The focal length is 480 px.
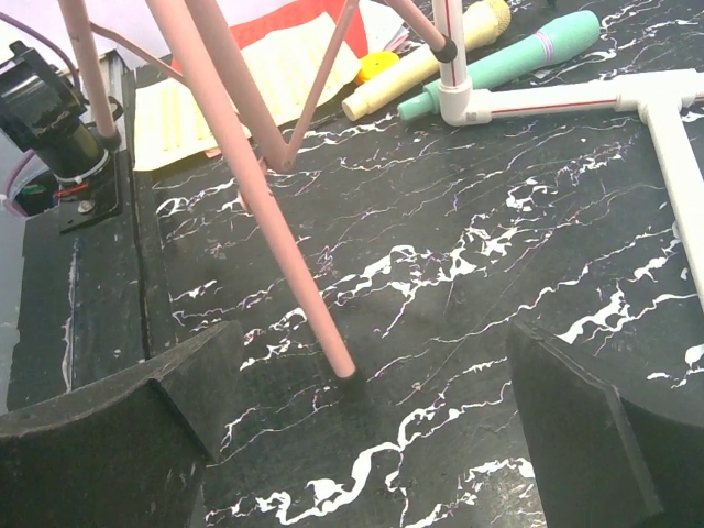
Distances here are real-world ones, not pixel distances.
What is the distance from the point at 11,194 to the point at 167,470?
0.65 m

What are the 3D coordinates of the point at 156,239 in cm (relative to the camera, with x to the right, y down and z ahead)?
(-20.0, -2.5, 50.2)

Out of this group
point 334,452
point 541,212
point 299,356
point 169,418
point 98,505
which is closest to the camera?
point 98,505

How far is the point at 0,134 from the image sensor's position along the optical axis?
729mm

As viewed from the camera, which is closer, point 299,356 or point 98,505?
point 98,505

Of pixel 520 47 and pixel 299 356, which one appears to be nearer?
pixel 299 356

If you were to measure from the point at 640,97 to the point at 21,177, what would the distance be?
72.3cm

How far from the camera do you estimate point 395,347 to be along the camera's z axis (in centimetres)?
35.7

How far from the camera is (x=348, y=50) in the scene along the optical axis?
608 mm

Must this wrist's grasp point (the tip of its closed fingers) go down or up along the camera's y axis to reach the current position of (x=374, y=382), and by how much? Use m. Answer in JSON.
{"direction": "down", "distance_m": 0.065}

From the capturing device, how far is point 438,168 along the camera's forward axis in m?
0.47

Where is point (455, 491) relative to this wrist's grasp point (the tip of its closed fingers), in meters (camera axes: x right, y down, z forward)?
(0.057, 0.119, 0.137)

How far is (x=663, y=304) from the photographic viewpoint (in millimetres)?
324

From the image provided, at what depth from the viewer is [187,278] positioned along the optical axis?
45.5cm

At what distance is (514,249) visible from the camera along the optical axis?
1.262 feet

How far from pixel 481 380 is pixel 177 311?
269 millimetres

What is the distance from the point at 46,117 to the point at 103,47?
0.37m

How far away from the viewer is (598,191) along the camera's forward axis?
1.310 ft

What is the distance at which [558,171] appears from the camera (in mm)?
426

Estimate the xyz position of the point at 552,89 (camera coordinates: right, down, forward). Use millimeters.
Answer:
(196, -170, 453)

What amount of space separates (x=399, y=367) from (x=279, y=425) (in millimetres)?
95

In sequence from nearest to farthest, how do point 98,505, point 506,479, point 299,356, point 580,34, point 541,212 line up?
point 98,505 → point 506,479 → point 299,356 → point 541,212 → point 580,34

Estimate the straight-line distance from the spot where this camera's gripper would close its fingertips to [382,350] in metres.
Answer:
0.21

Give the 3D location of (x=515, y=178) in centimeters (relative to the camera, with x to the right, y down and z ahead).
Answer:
(15.1, -7.9, 43.2)

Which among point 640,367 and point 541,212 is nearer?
point 640,367

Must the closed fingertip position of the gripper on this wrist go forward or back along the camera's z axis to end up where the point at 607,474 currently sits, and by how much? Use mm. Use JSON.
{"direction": "back", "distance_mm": 68}

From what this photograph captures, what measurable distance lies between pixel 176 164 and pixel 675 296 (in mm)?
525
